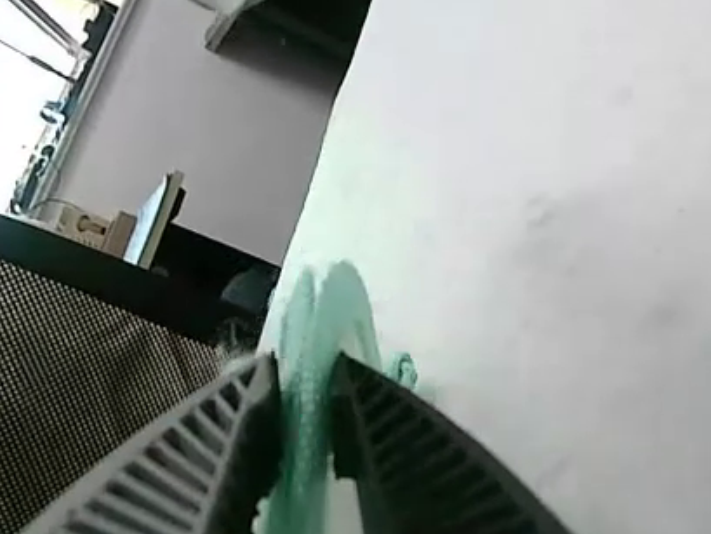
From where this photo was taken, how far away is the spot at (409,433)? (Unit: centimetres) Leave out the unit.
11.2
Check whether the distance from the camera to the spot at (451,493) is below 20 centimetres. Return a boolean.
true
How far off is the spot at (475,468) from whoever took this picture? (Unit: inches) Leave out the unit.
4.0
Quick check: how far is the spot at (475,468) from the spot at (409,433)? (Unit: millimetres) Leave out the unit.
12
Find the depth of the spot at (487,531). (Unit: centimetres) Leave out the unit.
9.2
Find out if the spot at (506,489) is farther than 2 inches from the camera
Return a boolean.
true
